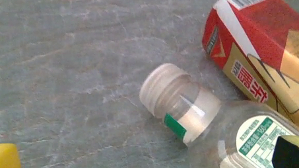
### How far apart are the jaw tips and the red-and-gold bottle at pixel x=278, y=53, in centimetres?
13.0 cm, roughly.

